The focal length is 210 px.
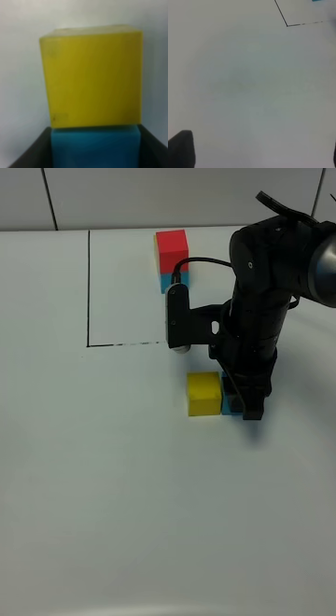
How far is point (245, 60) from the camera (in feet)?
1.436

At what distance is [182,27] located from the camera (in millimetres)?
505

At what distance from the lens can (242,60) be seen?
0.438 metres

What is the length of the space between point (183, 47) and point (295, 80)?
0.249 metres

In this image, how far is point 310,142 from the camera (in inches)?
13.13

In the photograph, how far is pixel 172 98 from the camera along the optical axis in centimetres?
39.1

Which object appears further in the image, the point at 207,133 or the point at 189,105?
the point at 189,105

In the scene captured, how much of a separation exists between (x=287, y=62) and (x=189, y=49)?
210mm

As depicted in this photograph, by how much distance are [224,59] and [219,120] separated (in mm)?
138

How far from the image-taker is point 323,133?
1.119ft

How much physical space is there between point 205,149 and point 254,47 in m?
0.234

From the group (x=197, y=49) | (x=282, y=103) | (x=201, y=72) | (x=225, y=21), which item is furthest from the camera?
(x=225, y=21)

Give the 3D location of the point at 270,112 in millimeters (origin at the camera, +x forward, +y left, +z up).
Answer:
(366, -32, -49)

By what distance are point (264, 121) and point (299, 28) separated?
246 millimetres

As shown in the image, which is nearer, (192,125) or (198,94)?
(192,125)

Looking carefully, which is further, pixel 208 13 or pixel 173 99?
pixel 208 13

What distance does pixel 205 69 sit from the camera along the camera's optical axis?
428mm

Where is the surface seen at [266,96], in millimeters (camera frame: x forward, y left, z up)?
(385, -27, -23)

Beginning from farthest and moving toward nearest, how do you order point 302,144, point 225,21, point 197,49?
1. point 225,21
2. point 197,49
3. point 302,144

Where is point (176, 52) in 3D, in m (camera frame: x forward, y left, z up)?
(0.459, 0.159, 0.067)

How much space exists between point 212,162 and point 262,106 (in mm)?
121

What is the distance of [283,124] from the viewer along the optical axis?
13.87 inches

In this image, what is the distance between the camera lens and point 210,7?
1.794 ft
